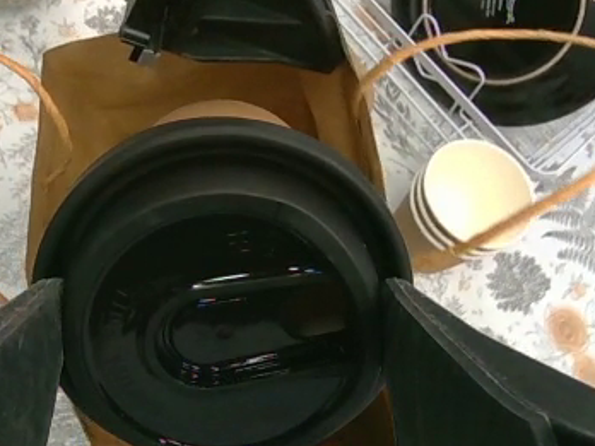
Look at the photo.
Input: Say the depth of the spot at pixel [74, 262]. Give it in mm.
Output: The depth is 138mm.
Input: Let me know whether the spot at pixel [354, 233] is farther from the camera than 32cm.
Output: No.
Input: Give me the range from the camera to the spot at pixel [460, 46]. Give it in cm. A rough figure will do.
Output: Looks like 61cm.
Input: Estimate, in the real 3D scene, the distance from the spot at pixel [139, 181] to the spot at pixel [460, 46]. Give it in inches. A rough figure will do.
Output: Best guess: 21in.
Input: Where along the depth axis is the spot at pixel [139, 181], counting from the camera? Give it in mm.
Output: About 139mm from the camera.
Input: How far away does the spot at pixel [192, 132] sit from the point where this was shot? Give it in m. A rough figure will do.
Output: Somewhere near 0.14m.
